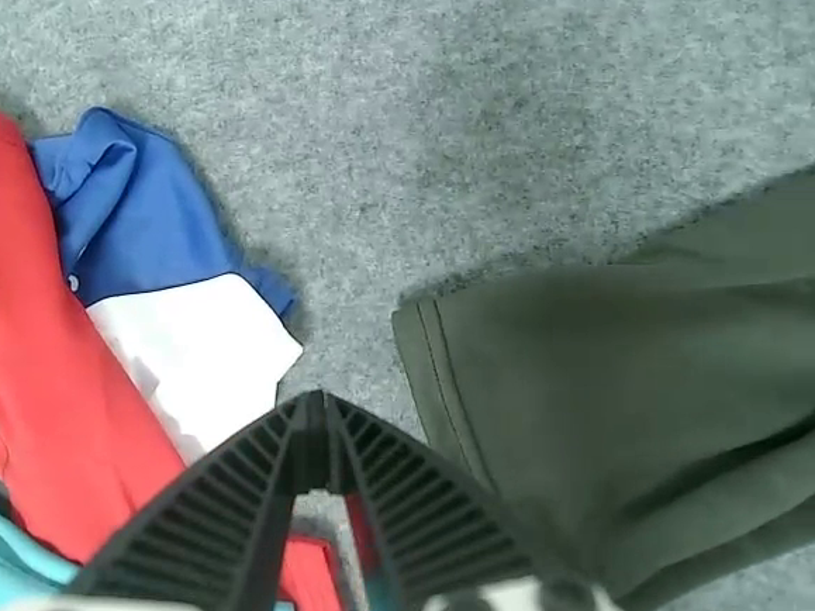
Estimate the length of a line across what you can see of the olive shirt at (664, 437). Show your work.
Physical span ≈ 13.4 cm
Edges: (607, 264), (711, 580)
Apparent span = √((711 - 607)² + (580 - 264)²) = 333 px
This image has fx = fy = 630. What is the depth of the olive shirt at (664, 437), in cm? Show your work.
Distance from the camera = focal length × physical span / apparent span = 630 × 13.4 / 333 = 25.4 cm
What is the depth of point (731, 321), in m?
0.26
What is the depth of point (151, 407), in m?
0.25
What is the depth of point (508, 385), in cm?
26.6
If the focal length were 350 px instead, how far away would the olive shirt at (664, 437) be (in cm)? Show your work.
Distance from the camera = focal length × physical span / apparent span = 350 × 13.4 / 333 = 14.1 cm
